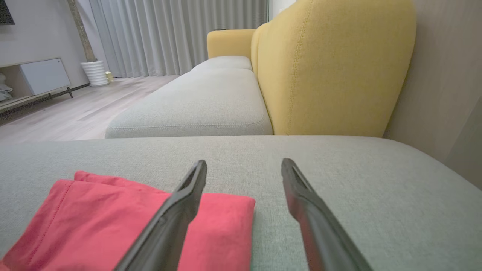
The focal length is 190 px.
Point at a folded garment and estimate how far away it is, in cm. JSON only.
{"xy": [112, 214], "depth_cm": 17.1}
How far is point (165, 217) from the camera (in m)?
0.07
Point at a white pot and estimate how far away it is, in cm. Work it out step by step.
Location: (96, 73)
Edge pixels: (86, 76), (104, 70)
Apparent size = √((104 − 86)² + (76 − 70)²) = 19 px
True size ≈ 27.9 cm
Distance = focal length × true size ÷ apparent size = 190 × 27.9 ÷ 19 = 279.0 cm
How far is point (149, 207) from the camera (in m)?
0.18
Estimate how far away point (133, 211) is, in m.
0.17
